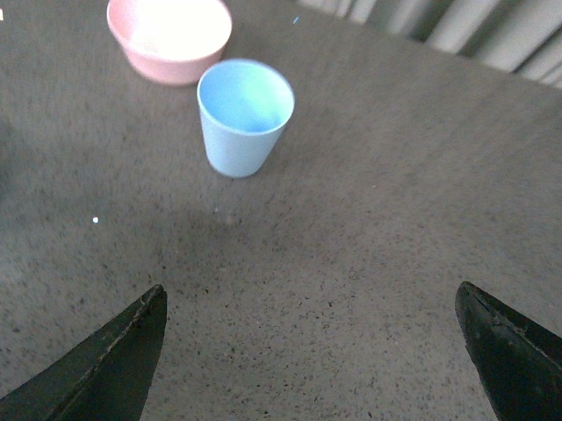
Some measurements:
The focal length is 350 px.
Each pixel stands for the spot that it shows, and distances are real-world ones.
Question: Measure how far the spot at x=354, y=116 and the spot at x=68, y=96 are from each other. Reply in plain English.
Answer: Looks like 30.3 centimetres.

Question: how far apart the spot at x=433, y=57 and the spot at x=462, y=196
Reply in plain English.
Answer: I get 24.5 centimetres.

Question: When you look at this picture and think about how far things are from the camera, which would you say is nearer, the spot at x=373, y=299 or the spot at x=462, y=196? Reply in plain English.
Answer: The spot at x=373, y=299 is closest.

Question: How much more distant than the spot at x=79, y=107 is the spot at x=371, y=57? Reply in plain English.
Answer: The spot at x=371, y=57 is 15.0 centimetres farther back.

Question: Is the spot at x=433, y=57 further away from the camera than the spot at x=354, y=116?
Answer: yes

